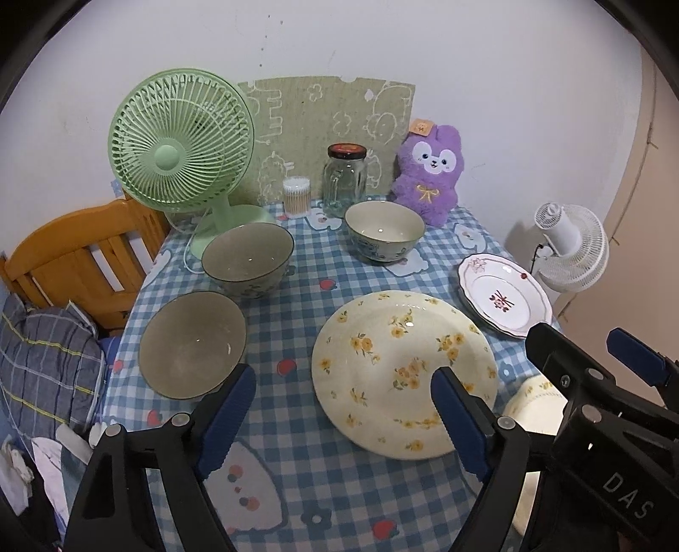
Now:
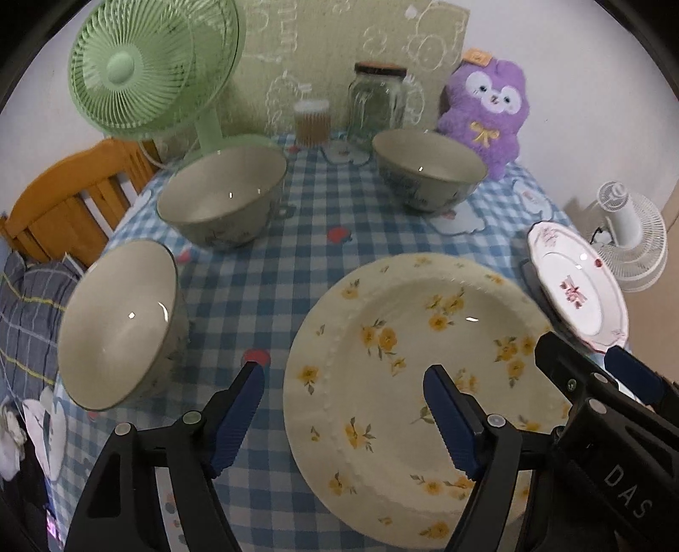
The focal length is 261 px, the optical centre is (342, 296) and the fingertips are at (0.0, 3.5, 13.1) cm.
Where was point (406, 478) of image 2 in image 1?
[391, 420]
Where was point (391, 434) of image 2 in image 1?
[377, 397]
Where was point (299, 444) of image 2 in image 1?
[326, 400]
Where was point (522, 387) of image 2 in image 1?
[457, 364]
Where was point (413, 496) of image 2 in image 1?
[397, 428]
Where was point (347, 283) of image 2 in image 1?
[339, 313]
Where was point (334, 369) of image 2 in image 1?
[339, 361]
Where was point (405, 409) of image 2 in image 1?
[384, 383]
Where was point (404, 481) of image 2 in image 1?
[389, 421]
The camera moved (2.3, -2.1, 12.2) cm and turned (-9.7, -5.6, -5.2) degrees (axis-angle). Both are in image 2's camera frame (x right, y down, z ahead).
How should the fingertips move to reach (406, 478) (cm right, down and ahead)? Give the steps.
Same point in image 1: (391, 420)
Lens distortion: too large to triangulate
Depth ≈ 12.5 cm
Right of the camera ≈ 3.8 cm
Down from the camera ≈ 10.8 cm
Offset = (right, down, depth) - fingertips = (3.8, 10.8, 12.5) - (0.0, 3.5, 13.1) = (3.8, 7.3, -0.6) cm
Between the fingers? no
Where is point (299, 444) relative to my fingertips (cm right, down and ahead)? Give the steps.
Same point in image 1: (326, 400)
Lens distortion: too large to triangulate
Depth ≈ 12.1 cm
Right of the camera ≈ -2.3 cm
Down from the camera ≈ 7.8 cm
Offset = (right, down, depth) - fingertips = (-2.3, 7.8, 12.1) - (0.0, 3.5, 13.1) = (-2.3, 4.3, -1.0) cm
Between the fingers? no
